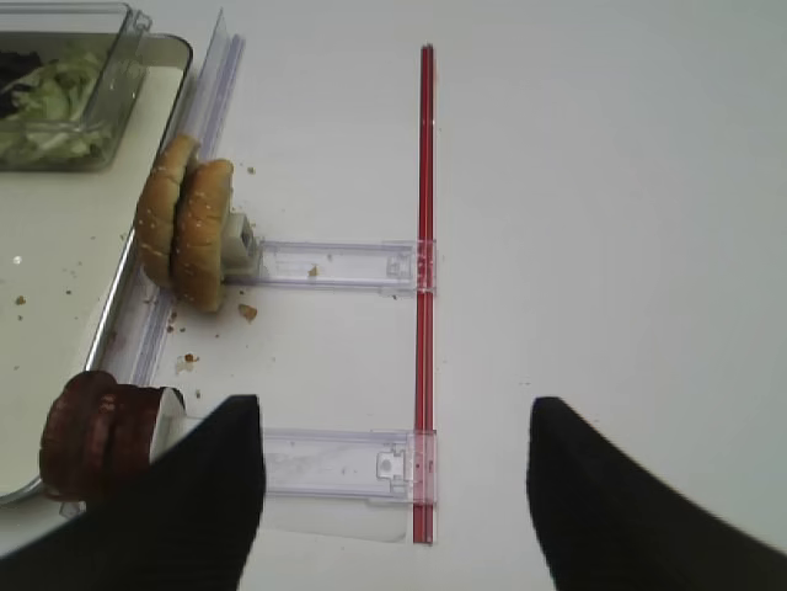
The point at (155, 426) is 57 mm above the tabletop.
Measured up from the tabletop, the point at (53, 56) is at 15 mm.
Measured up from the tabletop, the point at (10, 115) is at 28 mm.
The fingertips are 210 mm off the tabletop.
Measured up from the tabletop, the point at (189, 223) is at 75 mm.
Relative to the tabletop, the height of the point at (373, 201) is 0 mm.
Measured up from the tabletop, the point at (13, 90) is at 26 mm.
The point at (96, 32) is 34 mm above the tabletop.
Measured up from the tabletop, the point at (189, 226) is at 74 mm.
